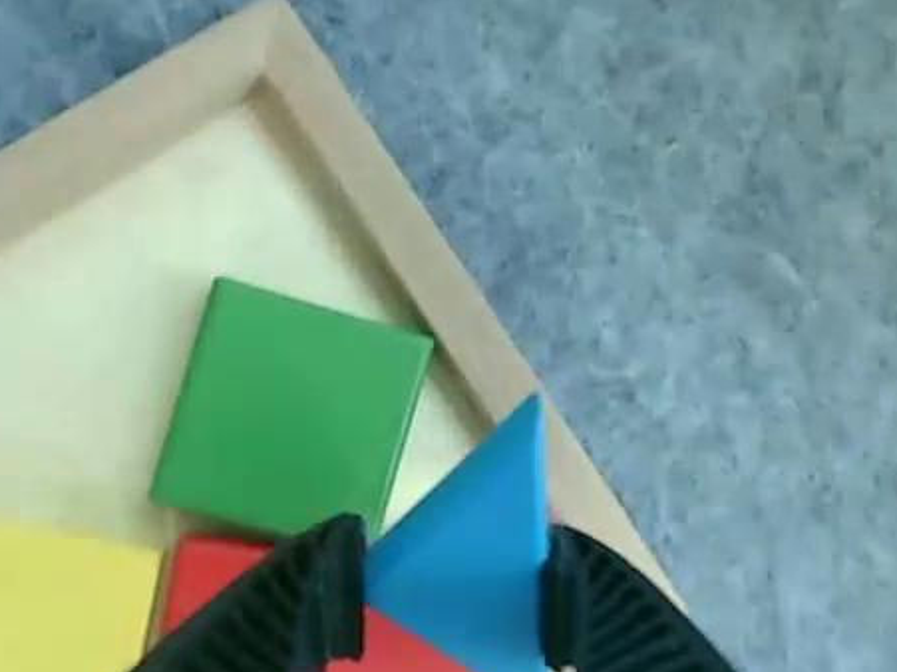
**Question:** Which horizontal direction in the image must a gripper holding the green square go to deliver it to the light blue triangle, right or left?
**Answer:** right

**Question:** Suppose the light blue triangle was accidentally set down in the green square's spot. To return it, should it go left or right in this view?
**Answer:** right

